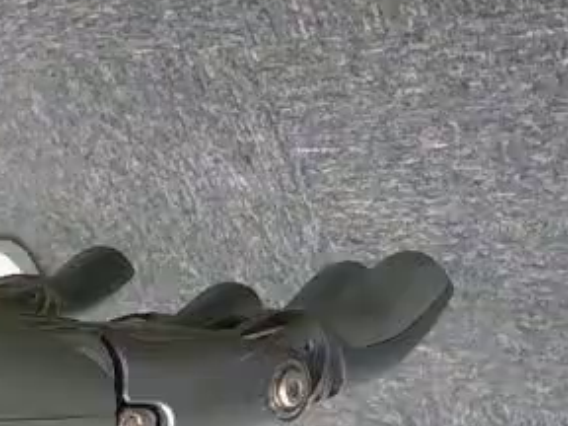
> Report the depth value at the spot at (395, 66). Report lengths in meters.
Roughly 0.746 m.
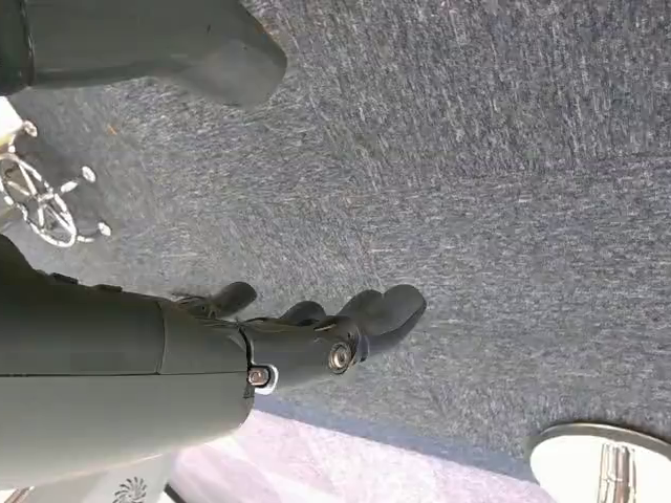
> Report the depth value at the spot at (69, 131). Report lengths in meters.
Roughly 1.003 m.
